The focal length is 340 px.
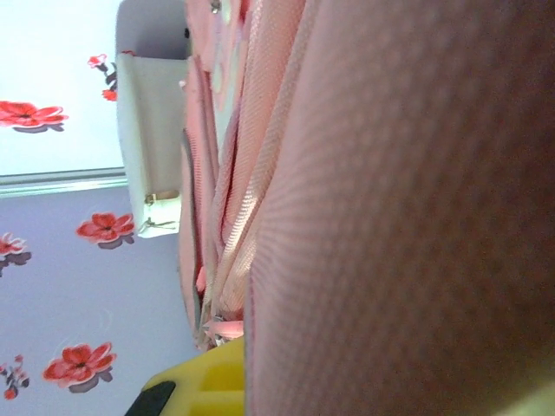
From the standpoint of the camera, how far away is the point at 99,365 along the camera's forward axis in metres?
0.643

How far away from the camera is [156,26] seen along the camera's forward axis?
458 mm

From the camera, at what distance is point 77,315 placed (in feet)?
2.163

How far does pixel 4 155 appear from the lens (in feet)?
2.037

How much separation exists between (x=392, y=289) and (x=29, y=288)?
0.792m

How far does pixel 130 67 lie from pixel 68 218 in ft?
1.427

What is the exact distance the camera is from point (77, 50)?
0.462m

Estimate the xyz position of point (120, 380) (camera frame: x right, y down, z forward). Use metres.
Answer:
(-0.309, 0.332, 0.646)

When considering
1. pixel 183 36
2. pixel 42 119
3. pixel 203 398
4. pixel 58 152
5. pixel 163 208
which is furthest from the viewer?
pixel 58 152

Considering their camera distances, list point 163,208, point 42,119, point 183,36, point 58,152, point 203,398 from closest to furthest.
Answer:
point 203,398
point 163,208
point 183,36
point 42,119
point 58,152

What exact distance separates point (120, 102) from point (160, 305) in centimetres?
43.4

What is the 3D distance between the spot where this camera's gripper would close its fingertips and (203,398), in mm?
36

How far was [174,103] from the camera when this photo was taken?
44.3cm

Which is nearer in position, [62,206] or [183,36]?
[183,36]

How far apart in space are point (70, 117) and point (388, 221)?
66.8 cm

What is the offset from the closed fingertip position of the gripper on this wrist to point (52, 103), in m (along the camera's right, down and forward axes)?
(-0.368, -0.206, 0.445)

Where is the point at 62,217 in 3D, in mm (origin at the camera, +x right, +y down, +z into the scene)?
(-465, 20, 714)

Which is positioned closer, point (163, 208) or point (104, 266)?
point (163, 208)

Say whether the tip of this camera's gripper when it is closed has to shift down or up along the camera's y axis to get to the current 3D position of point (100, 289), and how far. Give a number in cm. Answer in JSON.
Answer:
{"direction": "down", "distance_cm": 13.0}

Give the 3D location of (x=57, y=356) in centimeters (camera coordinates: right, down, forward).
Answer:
(-41.6, 27.7, 62.4)

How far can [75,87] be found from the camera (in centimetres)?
52.3

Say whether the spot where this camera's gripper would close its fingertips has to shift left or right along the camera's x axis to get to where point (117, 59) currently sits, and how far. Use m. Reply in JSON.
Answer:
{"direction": "left", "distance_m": 0.220}

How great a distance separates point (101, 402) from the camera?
2.041 feet

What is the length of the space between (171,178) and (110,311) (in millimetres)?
413

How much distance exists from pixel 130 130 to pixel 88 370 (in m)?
0.486

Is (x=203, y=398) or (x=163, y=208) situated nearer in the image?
(x=203, y=398)

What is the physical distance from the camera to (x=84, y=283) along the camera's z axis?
0.684 m
